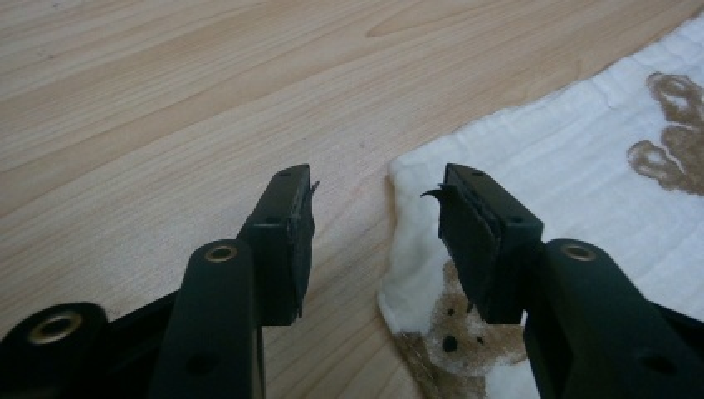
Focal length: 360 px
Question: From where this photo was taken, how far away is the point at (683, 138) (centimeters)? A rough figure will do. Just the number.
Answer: 16

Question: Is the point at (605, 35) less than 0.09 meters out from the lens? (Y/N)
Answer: N.

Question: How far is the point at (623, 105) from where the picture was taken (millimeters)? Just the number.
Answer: 167

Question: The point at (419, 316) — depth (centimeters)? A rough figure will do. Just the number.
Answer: 12

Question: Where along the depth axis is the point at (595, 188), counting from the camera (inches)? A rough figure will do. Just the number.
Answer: 6

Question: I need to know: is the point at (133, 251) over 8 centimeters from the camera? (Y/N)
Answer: Y.

